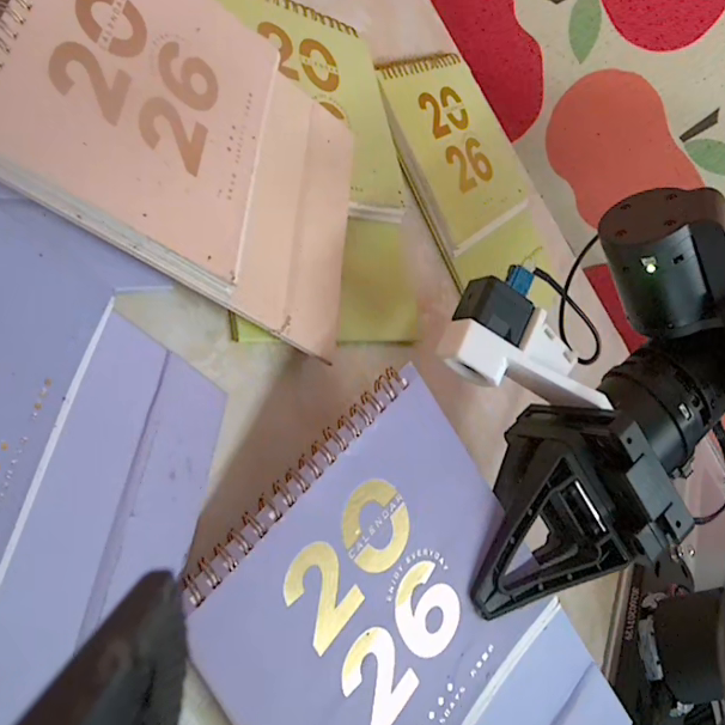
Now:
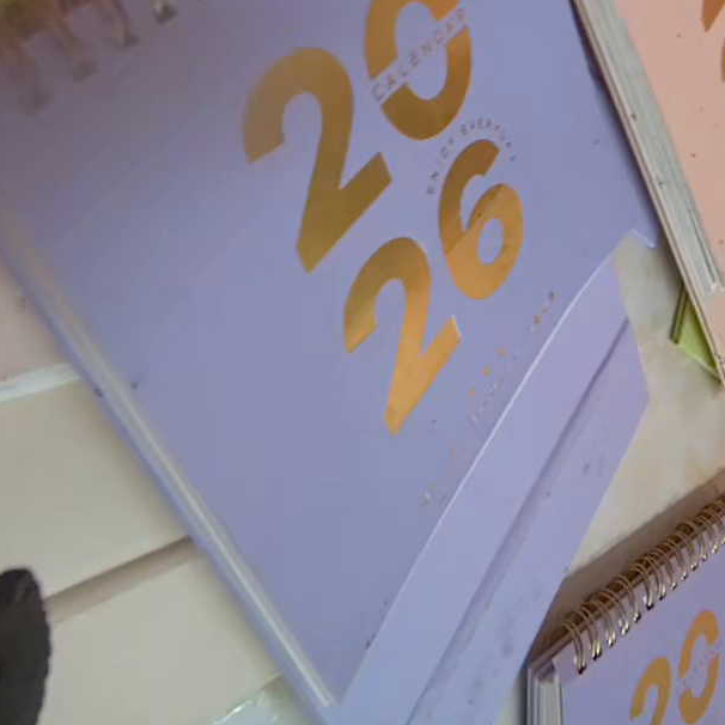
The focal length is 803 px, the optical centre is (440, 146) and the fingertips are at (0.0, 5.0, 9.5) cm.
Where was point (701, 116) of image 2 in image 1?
[141, 184]
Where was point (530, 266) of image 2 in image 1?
[9, 374]
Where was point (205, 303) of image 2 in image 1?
out of view
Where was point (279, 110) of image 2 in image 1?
out of view
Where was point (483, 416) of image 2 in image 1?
[10, 496]
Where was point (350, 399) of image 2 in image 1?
out of view
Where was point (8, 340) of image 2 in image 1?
out of view
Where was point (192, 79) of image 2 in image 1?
out of view
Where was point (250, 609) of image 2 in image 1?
out of view
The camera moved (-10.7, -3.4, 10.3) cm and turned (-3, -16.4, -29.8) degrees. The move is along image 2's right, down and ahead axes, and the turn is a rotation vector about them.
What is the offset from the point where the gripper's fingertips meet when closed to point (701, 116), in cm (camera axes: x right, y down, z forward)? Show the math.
Same point in image 1: (141, 184)
Lens distortion: small
With the camera's turn undone = (141, 184) rotated by (3, 16.4, 29.8) degrees = (403, 54)
Parallax in x = 403 - 701 = -298 px
Pixels from centre = 403 - 440 = -37 px
Depth = (focal length * move right - pixels from centre * move ahead) / parallax = (803 * (-10.7) - (-37) * 10.3) / (-298) = (-8592.1 - (-381.1)) / (-298) = -8211 / (-298) = 27.6 cm
Right of the camera = (x - centre x) * depth / focal length = (701 - 440) * 27.6 / 803 = 9.0 cm
Down from the camera = (y - centre y) * depth / focal length = (116 - 146) * 27.6 / 803 = -1.0 cm
Offset = (right, down, depth) - fingertips = (9.0, -1.0, 27.6) - (0.0, 5.0, 9.5) = (9.0, -6.0, 18.1) cm
Between the fingers? no
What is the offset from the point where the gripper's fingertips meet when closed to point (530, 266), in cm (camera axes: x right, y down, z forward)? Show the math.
Same point in image 1: (9, 374)
Lens distortion: small
With the camera's turn undone = (9, 374) rotated by (3, 16.4, 29.8) degrees = (228, 148)
Parallax in x = 228 - 530 = -302 px
Pixels from centre = 228 - 440 = -212 px
Depth = (focal length * move right - pixels from centre * move ahead) / parallax = (803 * (-10.7) - (-212) * 10.3) / (-302) = (-8592.1 - (-2183.6)) / (-302) = -6408.5 / (-302) = 21.2 cm
Right of the camera: about 2.4 cm
Down from the camera: about 3.0 cm
Offset = (right, down, depth) - fingertips = (2.4, 3.0, 21.2) - (0.0, 5.0, 9.5) = (2.4, -2.0, 11.7) cm
Between the fingers? no
